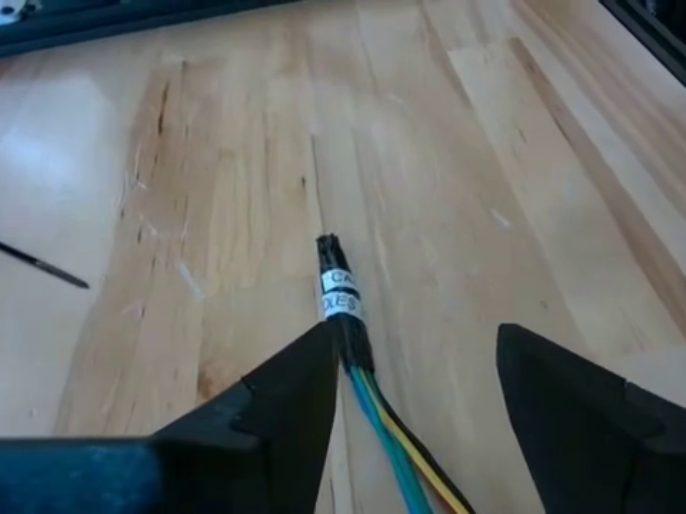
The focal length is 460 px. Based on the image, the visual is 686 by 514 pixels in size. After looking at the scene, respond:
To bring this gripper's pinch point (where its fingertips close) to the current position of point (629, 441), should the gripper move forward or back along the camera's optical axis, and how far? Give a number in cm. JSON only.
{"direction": "back", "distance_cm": 5.2}

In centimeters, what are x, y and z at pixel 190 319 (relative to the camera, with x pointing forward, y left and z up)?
(19.0, 6.1, -2.5)

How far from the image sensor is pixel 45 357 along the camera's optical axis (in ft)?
0.626

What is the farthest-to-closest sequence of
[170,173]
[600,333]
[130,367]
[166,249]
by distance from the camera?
[170,173] → [166,249] → [130,367] → [600,333]

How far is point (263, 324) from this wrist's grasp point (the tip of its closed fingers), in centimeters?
8.9

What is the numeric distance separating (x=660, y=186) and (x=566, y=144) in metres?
0.046

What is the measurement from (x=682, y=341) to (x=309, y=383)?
0.143 metres

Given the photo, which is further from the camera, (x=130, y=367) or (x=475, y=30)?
(x=475, y=30)

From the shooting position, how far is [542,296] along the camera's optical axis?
0.170 m

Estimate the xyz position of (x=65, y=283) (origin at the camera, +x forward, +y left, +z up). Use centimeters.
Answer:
(21.4, 12.3, -1.2)

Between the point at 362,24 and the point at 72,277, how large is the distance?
0.775ft

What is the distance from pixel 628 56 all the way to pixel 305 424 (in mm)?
280

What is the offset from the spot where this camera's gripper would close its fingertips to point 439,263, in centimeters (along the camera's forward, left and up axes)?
(7.8, -2.1, 1.8)

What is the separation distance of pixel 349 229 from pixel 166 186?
0.103 meters

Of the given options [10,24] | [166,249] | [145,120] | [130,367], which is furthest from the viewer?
[10,24]

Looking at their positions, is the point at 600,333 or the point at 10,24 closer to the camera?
the point at 600,333

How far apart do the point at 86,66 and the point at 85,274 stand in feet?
0.646

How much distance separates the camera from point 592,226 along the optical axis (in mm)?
185

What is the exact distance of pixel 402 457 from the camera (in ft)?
0.467

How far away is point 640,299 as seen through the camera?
162 mm

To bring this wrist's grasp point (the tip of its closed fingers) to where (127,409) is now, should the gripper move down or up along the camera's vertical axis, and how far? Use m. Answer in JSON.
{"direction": "down", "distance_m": 0.035}

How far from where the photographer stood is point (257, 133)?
259 millimetres

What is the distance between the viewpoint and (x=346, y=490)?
0.464 ft

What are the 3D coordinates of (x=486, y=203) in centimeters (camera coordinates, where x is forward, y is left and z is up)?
(20.1, -6.4, 2.4)

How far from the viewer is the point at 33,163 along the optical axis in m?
0.274

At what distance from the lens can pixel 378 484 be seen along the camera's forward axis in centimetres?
14.1

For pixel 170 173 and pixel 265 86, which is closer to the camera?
pixel 170 173
